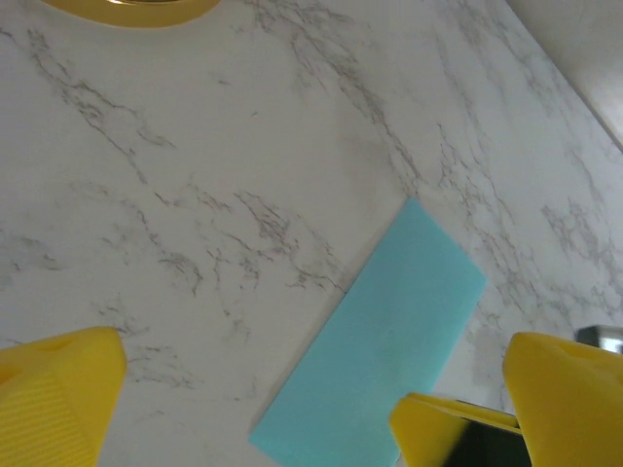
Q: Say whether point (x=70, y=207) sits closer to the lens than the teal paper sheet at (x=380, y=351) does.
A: yes
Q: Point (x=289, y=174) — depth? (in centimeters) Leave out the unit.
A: 23.7
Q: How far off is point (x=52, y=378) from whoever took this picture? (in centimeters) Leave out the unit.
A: 7.0
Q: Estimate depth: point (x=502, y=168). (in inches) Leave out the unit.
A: 13.7
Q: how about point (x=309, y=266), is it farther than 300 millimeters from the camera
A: no
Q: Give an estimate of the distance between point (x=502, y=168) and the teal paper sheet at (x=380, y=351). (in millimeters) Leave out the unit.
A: 210
